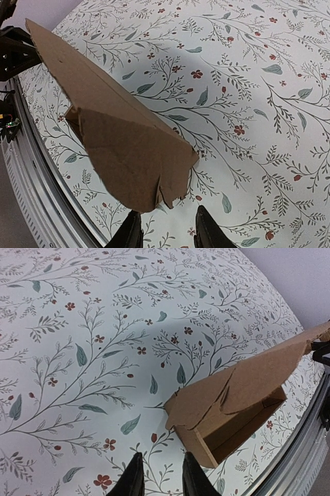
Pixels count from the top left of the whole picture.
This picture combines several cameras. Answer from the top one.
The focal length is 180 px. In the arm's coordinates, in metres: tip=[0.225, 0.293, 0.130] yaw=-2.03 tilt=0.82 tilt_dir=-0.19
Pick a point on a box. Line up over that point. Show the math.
Box: pixel (129, 155)
Where the gripper would land: (194, 198)
Offset right in the image ≈ -0.002 m
Offset up in the image ≈ 0.028 m
Image right, in the arm's axes = (cos(yaw), sin(yaw)) = (cos(-2.03), sin(-2.03)) = (-0.443, -0.896)
Image up, in the arm's axes = (-sin(yaw), cos(yaw)) = (0.896, -0.443)
Move = offset right · image right + offset up · image up = -0.002 · (-0.443, -0.896) + 0.028 · (0.896, -0.443) = (0.026, -0.011) m
Goal = tip + move = (0.225, 0.293) + (0.026, -0.011) = (0.251, 0.282) m
Length of the move = √(0.026² + (-0.011)²) = 0.028 m
Lined up to begin with (within 0.02 m)? 0.028 ≥ 0.02, so no
